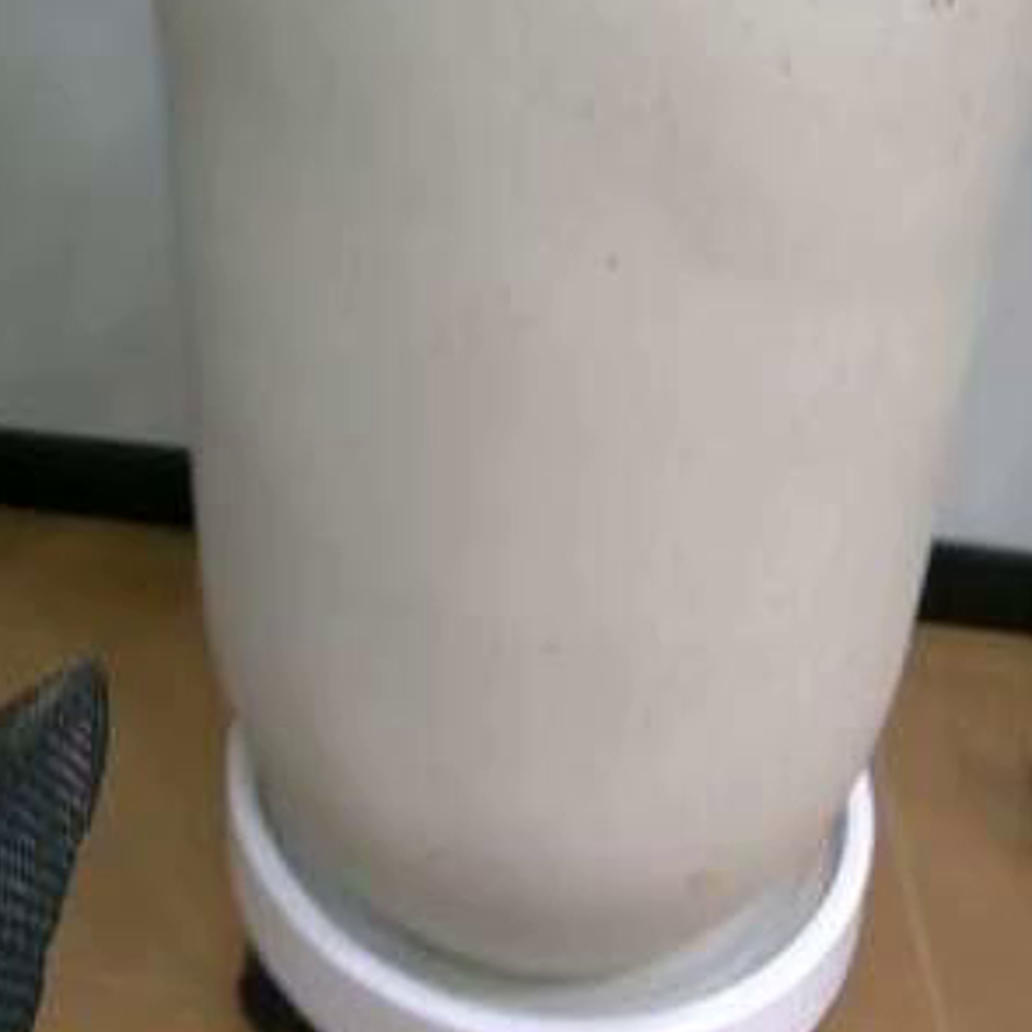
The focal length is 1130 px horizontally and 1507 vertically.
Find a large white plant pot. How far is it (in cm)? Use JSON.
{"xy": [596, 148], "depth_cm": 37.4}
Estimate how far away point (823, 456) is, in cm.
43.9
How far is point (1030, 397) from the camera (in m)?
0.956
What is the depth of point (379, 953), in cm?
57.8
